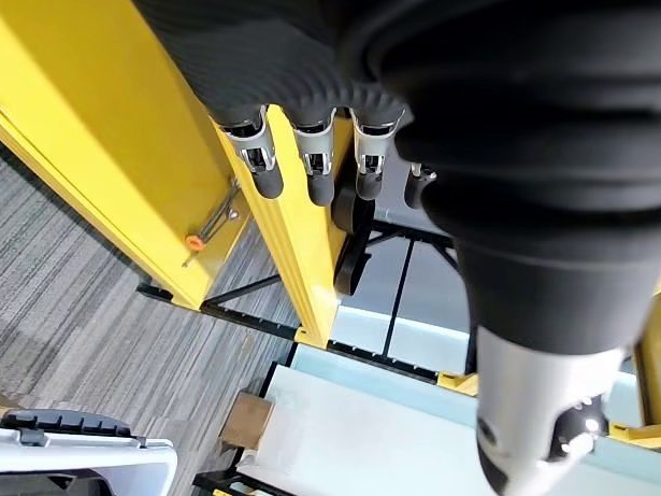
<question>What's the camera's distance to the point at column 240, row 125?</question>
<answer>12.6 cm</answer>
<question>How far do you reckon the point at column 429, row 467 is from the point at column 20, row 413?</question>
<answer>166.9 cm</answer>
<question>distance from camera to the point at column 225, row 424?</question>
<answer>139.0 cm</answer>
